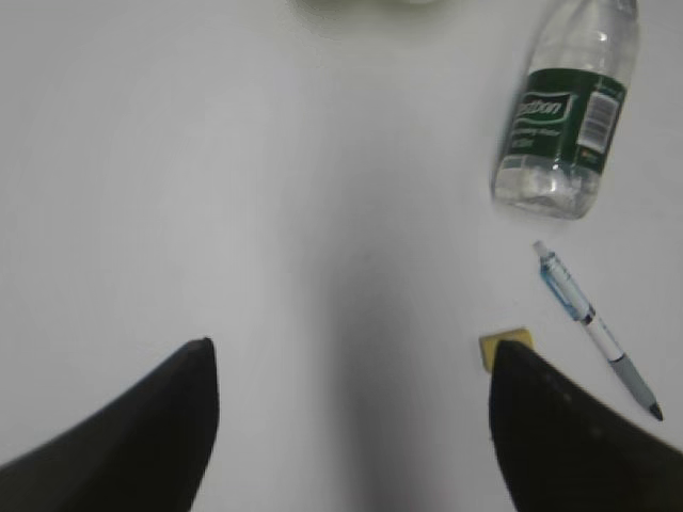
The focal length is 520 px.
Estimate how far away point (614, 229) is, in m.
0.358
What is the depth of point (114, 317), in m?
0.341
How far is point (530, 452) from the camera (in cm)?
9.8
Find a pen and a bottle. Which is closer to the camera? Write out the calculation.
Pen: pixel (556, 276), depth ≈ 34.8 cm
Bottle: pixel (568, 111), depth ≈ 29.6 cm
Compare the depths: 29.6 < 34.8
Answer: bottle
